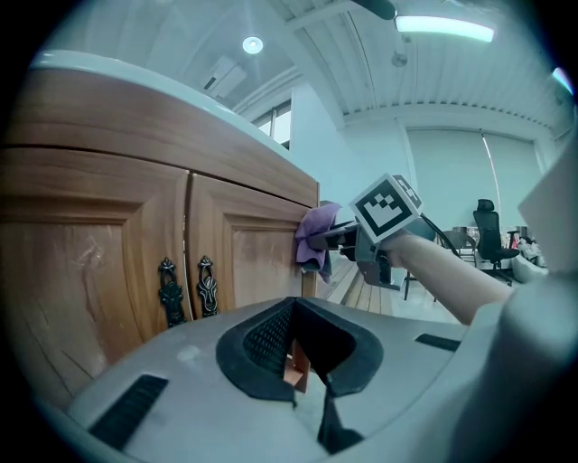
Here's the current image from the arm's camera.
Input: What is the distance between the camera and the surface at [214, 226]?
Output: About 12.6 cm
Input: What is the distance between the camera and the surface at [266, 128]?
Output: About 367.7 cm
Input: What is the distance between the camera and the surface at [226, 329]?
Output: About 5.9 cm
Input: What is the distance between the camera and the surface at [296, 278]?
Output: About 27.1 cm
Input: What is the distance between the camera and the surface at [257, 333]?
Output: About 6.3 cm
Input: What is the distance between the camera and the surface at [326, 166]?
Output: About 235.1 cm
Input: How far is the surface at [326, 166] located from the surface at [347, 175]?
Output: About 43.3 cm
Input: Could you estimate how far the surface at [347, 175] is from the camera?
Output: About 217.4 cm
